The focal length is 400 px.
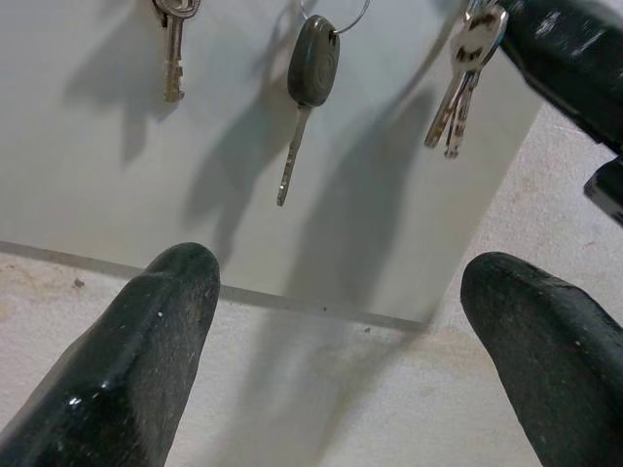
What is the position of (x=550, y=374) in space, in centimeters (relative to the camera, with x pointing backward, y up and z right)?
(-6.9, -2.5, 4.2)

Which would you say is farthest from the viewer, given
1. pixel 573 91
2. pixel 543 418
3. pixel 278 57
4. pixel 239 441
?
pixel 239 441

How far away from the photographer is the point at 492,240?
0.236 meters

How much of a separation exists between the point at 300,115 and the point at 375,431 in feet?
0.779

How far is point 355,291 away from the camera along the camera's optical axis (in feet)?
0.776

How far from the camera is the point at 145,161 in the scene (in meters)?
0.186

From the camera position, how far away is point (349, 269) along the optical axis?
0.749 ft

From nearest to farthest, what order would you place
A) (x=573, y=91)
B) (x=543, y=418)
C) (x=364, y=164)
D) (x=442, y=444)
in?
(x=543, y=418) < (x=573, y=91) < (x=364, y=164) < (x=442, y=444)

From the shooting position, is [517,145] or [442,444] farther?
[442,444]

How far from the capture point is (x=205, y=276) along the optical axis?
8.9 centimetres

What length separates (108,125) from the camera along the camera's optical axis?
17.6 cm

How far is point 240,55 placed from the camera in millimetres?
171

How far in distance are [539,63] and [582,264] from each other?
0.174 metres

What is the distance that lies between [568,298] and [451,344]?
0.701 feet

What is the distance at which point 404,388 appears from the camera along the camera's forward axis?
281mm

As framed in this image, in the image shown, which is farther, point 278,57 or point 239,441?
point 239,441

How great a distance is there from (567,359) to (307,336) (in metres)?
0.194

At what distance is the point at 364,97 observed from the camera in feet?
0.612

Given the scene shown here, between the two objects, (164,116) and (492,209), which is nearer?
(164,116)

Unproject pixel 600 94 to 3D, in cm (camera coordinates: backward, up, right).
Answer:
(-12.3, 4.4, 9.0)

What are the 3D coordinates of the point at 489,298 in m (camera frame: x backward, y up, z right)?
(-0.090, -0.015, 0.040)

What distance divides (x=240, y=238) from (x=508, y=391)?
152mm

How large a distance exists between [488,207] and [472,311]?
0.144m
